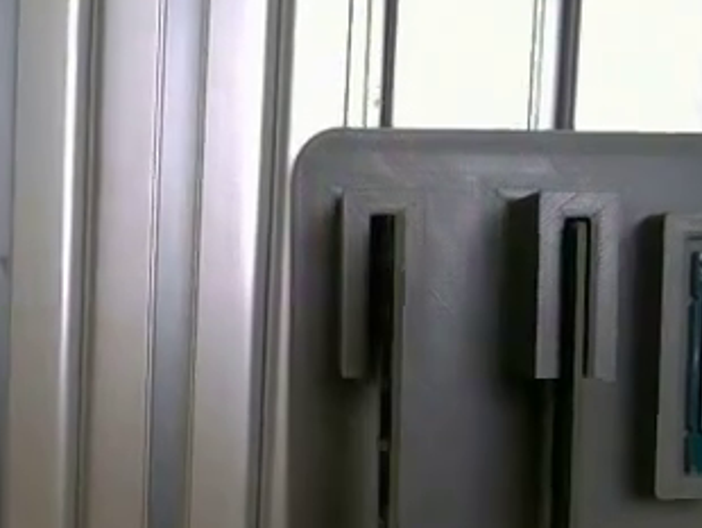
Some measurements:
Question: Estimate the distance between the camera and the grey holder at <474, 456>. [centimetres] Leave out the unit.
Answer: 18.6

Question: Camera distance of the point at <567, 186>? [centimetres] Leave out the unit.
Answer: 19.0

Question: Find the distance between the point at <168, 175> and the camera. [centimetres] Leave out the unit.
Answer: 19.5

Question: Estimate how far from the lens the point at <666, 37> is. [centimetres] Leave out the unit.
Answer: 20.0

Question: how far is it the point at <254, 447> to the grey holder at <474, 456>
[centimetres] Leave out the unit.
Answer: 4.7

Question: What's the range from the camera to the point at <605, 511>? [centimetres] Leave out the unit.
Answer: 18.7

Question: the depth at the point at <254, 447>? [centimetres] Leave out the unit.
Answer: 19.1

